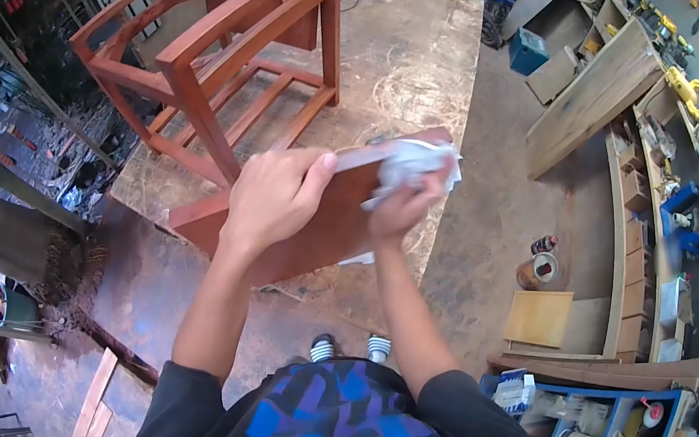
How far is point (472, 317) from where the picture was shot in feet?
5.134

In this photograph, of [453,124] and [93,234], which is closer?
[453,124]

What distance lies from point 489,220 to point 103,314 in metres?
2.627

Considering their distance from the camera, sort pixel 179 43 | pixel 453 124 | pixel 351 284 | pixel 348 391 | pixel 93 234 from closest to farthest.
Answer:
1. pixel 179 43
2. pixel 348 391
3. pixel 351 284
4. pixel 453 124
5. pixel 93 234

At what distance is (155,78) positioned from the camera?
14.73 inches

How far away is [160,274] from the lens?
157.0cm

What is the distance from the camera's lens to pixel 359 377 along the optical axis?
0.434 meters

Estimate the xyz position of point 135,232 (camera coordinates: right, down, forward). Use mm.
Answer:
(-1473, 95, 1693)

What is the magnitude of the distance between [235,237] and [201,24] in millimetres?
294

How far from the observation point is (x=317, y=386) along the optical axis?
0.375 m

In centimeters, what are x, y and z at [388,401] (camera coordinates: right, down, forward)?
(6.3, 26.8, 38.3)

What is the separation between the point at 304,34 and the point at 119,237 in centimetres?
192.0

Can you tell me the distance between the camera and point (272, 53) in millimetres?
1000

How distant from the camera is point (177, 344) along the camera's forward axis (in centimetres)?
30.1

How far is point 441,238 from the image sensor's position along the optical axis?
167.4cm

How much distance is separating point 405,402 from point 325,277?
0.366 m

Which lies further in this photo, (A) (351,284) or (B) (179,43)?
(A) (351,284)

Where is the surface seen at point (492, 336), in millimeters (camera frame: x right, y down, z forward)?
(853, 682, 1531)

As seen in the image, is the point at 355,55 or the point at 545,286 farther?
the point at 545,286

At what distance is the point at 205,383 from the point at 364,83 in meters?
0.957

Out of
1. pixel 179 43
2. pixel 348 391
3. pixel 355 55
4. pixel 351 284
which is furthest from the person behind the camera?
pixel 355 55

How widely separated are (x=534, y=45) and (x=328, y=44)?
2.775 m

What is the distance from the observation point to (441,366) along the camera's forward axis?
1.243 ft
